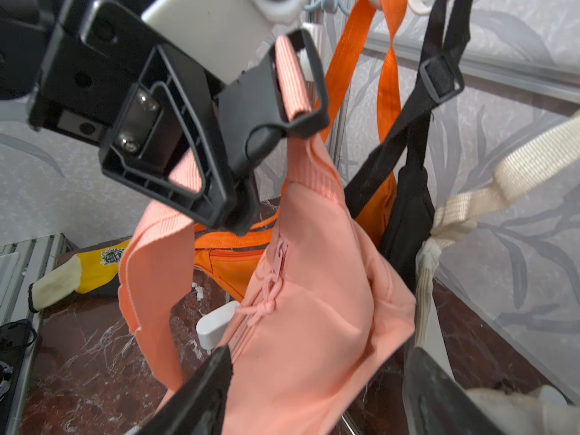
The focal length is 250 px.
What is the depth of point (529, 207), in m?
0.422
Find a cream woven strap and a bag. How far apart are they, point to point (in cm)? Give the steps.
Cream woven strap: at (556, 149), depth ~ 13.8 cm
Bag: at (311, 288), depth ~ 16.5 cm
Gap across the image ~ 15.9 cm
Depth gap = 16.5 - 13.8 = 2.7 cm
Total distance = sqrt(gap across the image**2 + depth gap**2) = sqrt(15.9**2 + 2.7**2) = 16.1 cm
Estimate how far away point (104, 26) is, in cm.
9.8
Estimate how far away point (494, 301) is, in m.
0.506
